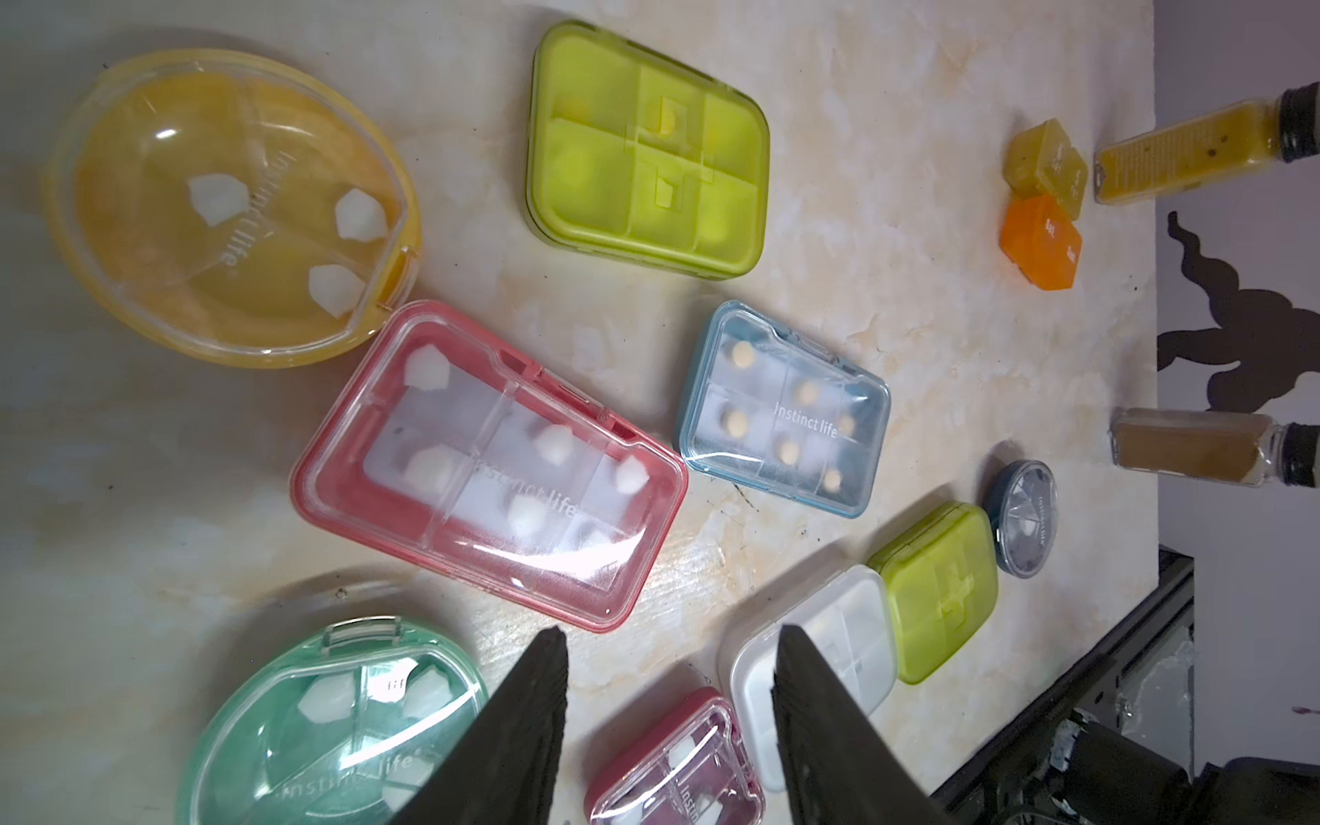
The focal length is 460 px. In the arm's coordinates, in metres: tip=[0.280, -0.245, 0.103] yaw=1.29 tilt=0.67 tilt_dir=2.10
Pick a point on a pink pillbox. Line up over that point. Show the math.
Pink pillbox: pixel (493, 465)
Where the gripper would land: (561, 558)
Error right in the picture ≈ -0.022 m
Error up in the picture ≈ 0.031 m
Picture right, in the arm's axes = (cos(yaw), sin(yaw)) = (cos(1.29), sin(1.29)) = (0.277, 0.961)
Picture up, in the arm's axes = (-sin(yaw), cos(yaw)) = (-0.961, 0.277)
Move = error right × picture right + error up × picture up = -0.022 × (0.277, 0.961) + 0.031 × (-0.961, 0.277) = (-0.036, -0.013) m
Target = tip + move = (0.280, -0.245) + (-0.036, -0.013) = (0.244, -0.258) m
Distance to move = √((-0.036)² + (-0.013)²) = 0.038 m
Lined up already (within 0.02 m)? 0.038 ≥ 0.02, so no
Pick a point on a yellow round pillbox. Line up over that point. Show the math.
Yellow round pillbox: pixel (229, 206)
Where the gripper would land: (561, 558)
Error right in the picture ≈ -0.088 m
Error up in the picture ≈ 0.100 m
Picture right, in the arm's axes = (cos(yaw), sin(yaw)) = (cos(1.29), sin(1.29)) = (0.277, 0.961)
Picture up, in the arm's axes = (-sin(yaw), cos(yaw)) = (-0.961, 0.277)
Move = error right × picture right + error up × picture up = -0.088 × (0.277, 0.961) + 0.100 × (-0.961, 0.277) = (-0.120, -0.057) m
Target = tip + move = (0.280, -0.245) + (-0.120, -0.057) = (0.160, -0.302) m
Distance to move = √((-0.120)² + (-0.057)²) = 0.133 m
Lined up already (within 0.02 m)? 0.133 ≥ 0.02, so no
